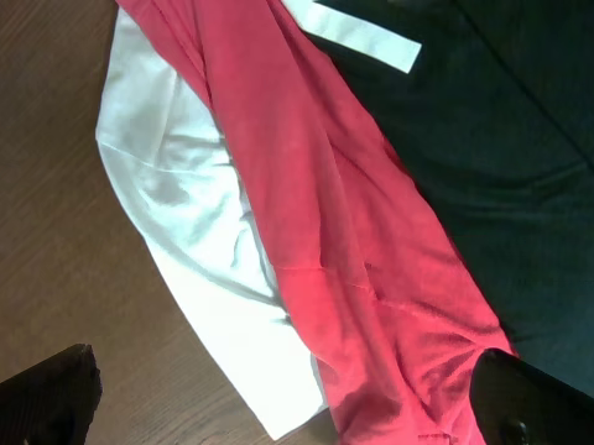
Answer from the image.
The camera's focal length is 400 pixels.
Please check if the fingers are aligned to the red garment @ column 394, row 319 within 2 inches. Write 1 for yes and 0 for no.
=> 0
How far is the black cloth @ column 529, row 118 from the end effector fingertips? In inches, please.
=> around 7 inches
Report the distance the red garment @ column 394, row 319 lies ahead of the fingertips along the gripper's heading. In inches, please.
=> around 4 inches
